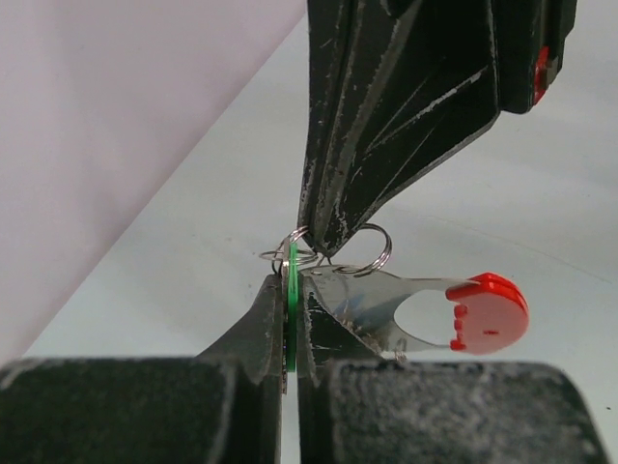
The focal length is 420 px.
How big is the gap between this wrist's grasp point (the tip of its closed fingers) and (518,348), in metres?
0.32

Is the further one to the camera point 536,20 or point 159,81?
point 159,81

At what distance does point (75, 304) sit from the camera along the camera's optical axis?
62.5cm

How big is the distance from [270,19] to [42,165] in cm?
45.3

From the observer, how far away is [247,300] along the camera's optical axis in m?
0.51

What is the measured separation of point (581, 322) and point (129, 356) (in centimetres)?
51.7

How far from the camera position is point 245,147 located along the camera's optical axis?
0.66m

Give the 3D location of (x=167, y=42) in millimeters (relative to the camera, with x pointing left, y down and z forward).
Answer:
(212, -283, 610)

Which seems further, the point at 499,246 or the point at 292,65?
the point at 292,65

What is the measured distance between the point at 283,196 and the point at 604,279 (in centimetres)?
37.6

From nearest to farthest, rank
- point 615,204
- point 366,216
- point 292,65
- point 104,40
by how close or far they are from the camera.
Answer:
point 366,216 → point 615,204 → point 104,40 → point 292,65

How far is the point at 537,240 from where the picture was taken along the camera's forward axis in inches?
16.84

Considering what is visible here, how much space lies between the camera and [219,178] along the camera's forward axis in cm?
64.5

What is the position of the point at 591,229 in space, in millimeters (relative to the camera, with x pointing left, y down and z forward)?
(-278, -2, 414)

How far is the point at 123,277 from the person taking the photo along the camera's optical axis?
24.23 inches

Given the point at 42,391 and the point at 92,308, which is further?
the point at 92,308

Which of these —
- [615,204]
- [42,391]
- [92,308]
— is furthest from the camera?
[92,308]

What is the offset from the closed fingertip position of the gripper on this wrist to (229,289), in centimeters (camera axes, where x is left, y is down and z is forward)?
(9.8, 5.5, 38.6)

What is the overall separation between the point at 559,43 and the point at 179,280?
0.53 meters

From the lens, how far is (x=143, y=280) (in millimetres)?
598

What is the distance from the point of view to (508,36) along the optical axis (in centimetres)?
12.4

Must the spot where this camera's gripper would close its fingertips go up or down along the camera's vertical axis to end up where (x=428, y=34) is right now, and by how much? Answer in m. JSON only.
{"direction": "up", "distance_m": 0.078}

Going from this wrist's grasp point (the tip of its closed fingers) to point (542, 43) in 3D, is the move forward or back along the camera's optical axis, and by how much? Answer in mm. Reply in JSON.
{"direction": "back", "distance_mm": 21}

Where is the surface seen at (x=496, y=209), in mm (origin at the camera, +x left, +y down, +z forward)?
(-205, -25, 459)

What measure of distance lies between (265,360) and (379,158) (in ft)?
0.28

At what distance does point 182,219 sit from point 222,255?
111 mm

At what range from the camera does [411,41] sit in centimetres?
12.1
